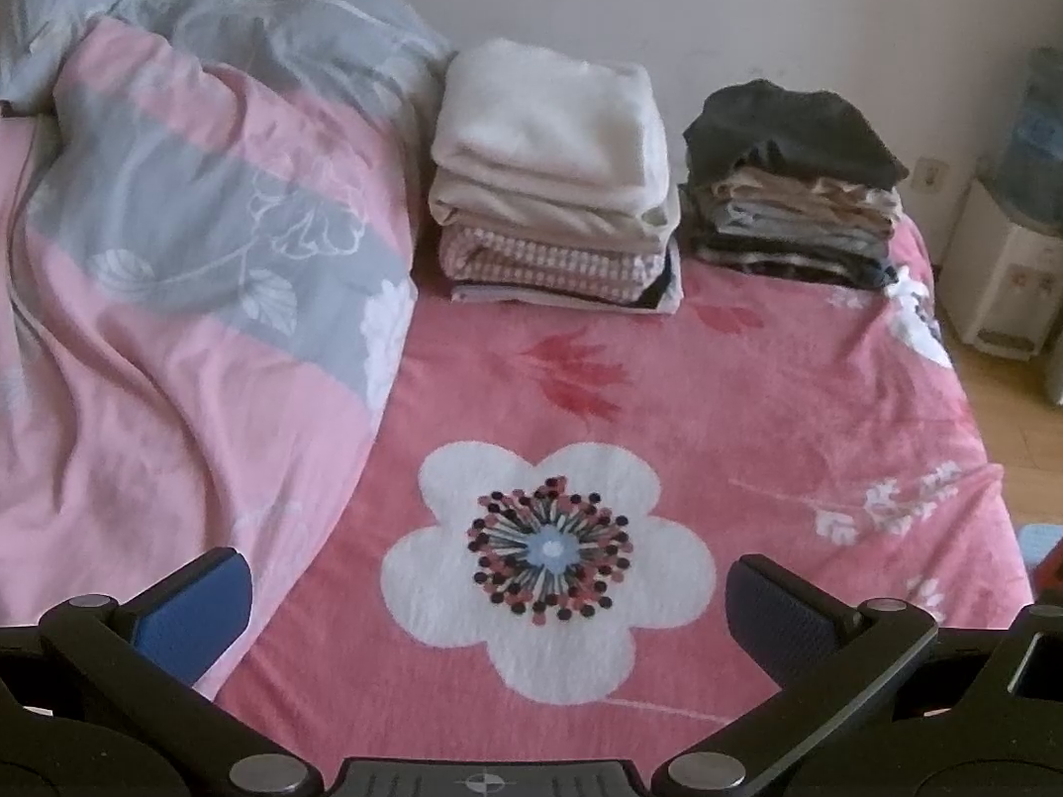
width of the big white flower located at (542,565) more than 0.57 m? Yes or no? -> No
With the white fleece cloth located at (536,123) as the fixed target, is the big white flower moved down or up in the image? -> Up
